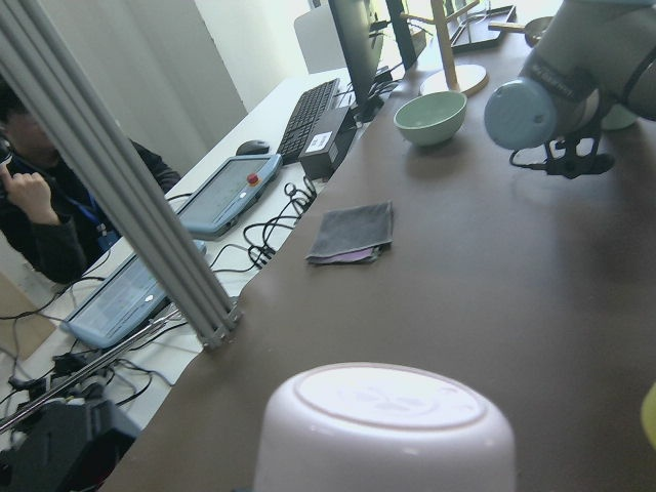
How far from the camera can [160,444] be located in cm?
59.1

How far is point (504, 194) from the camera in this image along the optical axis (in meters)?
0.75

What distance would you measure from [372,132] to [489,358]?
687mm

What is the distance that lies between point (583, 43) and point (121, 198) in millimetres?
530

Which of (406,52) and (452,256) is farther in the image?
(406,52)

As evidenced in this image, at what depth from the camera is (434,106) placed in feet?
3.17

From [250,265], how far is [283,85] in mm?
1066

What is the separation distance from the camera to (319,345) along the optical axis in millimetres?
627

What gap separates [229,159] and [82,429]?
0.91m

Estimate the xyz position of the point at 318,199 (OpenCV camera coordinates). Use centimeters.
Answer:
(-2.0, -9.7, 93.7)

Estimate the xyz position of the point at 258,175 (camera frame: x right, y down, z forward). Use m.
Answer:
(-0.183, -0.192, 1.251)

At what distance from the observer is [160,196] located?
58.4 centimetres

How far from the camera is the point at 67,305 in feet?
3.59

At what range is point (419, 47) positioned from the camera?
52.00 inches

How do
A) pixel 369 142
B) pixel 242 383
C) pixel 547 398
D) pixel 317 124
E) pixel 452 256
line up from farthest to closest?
1. pixel 317 124
2. pixel 369 142
3. pixel 452 256
4. pixel 242 383
5. pixel 547 398

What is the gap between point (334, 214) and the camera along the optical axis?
0.86m

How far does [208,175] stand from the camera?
1.41m

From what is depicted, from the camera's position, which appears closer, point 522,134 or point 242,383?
point 522,134

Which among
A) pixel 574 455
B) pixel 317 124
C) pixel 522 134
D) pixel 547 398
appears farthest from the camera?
pixel 317 124

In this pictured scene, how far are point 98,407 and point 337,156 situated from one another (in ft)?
2.41

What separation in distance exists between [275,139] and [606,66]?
3.484 feet

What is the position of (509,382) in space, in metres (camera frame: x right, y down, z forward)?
(0.188, 0.139, 0.494)

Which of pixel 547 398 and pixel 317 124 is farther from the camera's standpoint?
pixel 317 124
